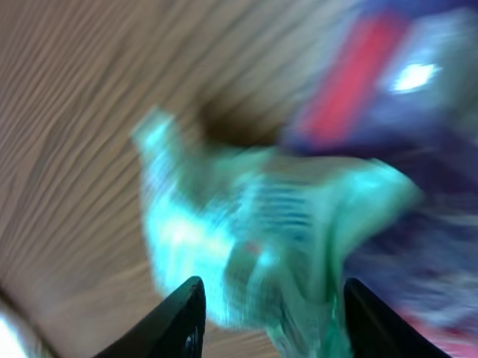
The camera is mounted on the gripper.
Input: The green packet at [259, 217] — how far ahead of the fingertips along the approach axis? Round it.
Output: ~5 centimetres.
